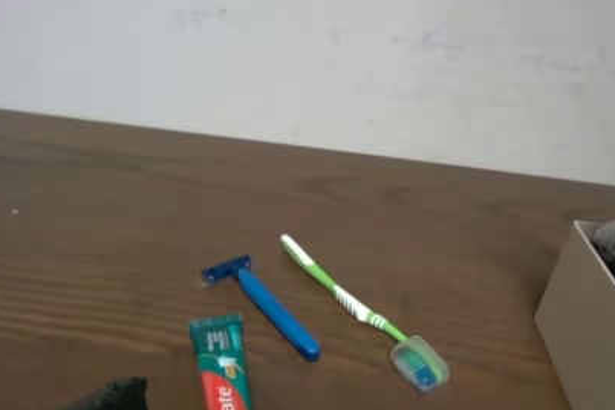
- Suppose the image is mirrored so that its left and right trade places. Is the toothpaste tube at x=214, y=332 then on the left or right side?
= right
- Which side edge of the image, left or right, would the toothpaste tube reach if pushed sideways along the longest route out?
= right
